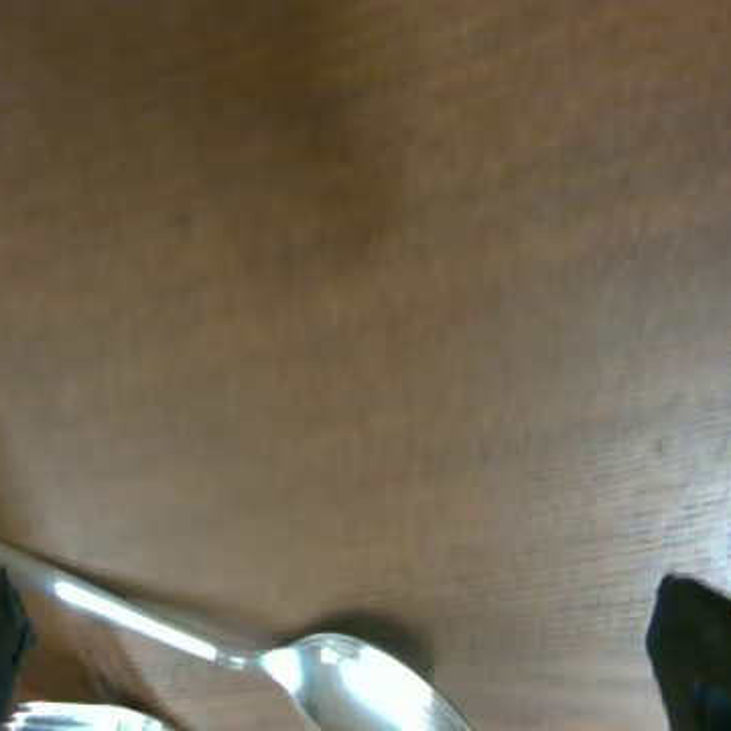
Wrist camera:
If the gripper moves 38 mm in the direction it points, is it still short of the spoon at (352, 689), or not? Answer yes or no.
Yes
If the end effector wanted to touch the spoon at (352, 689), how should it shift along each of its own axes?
Right by 6 mm / down by 105 mm / forward by 71 mm
